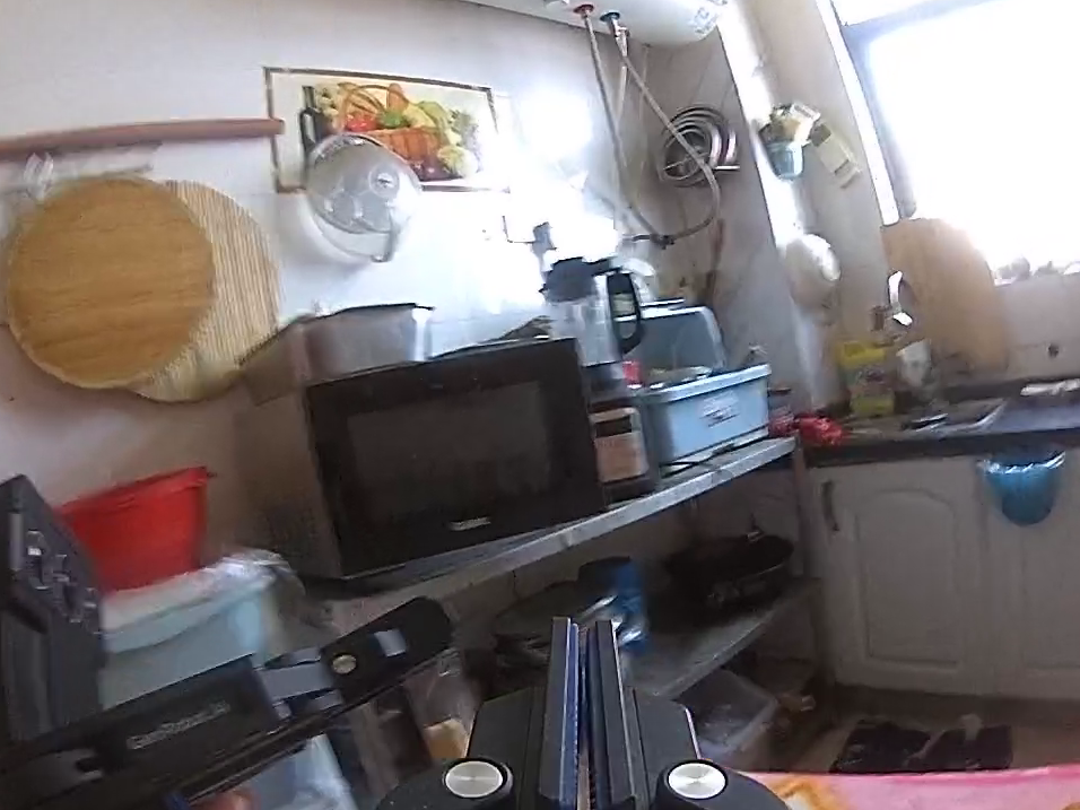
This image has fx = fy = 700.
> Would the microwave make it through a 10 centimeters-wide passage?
No
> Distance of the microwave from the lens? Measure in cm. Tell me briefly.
Close to 89.0 centimeters.
